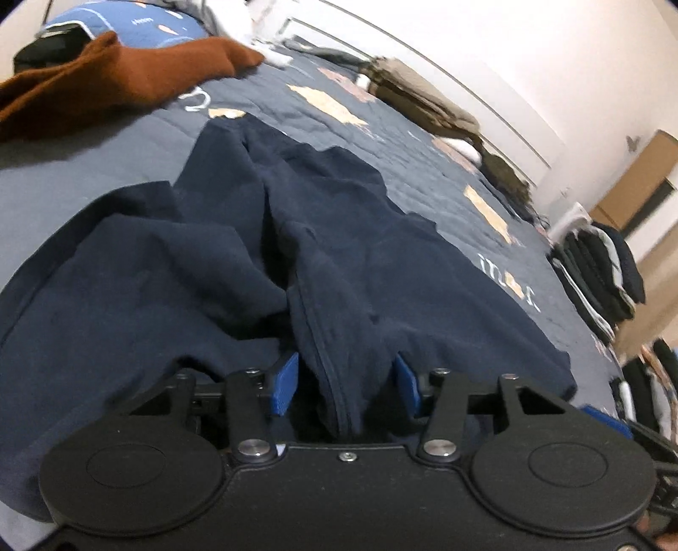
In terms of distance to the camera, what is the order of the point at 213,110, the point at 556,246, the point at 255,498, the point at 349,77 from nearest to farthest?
1. the point at 255,498
2. the point at 213,110
3. the point at 556,246
4. the point at 349,77

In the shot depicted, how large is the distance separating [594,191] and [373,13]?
1.84 metres

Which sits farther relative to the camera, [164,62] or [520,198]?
[520,198]

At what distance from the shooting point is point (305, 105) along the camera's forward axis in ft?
1.79

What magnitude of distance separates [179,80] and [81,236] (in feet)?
0.94

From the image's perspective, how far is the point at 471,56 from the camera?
1261mm

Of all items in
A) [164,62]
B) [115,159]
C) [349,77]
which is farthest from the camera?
[349,77]

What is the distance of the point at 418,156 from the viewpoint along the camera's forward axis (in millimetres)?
779

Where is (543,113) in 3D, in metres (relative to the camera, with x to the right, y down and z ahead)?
(1.146, -0.971, 1.413)

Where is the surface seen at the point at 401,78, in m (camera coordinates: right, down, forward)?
(0.219, -0.829, 1.106)

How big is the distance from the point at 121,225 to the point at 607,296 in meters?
1.11

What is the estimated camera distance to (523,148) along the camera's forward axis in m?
1.55

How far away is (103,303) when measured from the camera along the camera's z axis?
131mm

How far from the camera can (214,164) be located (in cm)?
22.4

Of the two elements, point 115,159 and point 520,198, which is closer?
point 115,159

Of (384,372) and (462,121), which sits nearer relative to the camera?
(384,372)

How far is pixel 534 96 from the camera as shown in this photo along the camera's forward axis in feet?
4.45

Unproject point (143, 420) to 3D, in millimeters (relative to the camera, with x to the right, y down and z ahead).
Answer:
(-51, 35, 61)

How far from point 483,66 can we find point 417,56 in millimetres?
366

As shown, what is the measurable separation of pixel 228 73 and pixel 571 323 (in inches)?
35.43

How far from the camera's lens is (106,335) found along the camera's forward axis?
0.12m

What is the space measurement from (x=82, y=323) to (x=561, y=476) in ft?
0.63

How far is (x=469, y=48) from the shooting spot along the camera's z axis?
123.5 centimetres
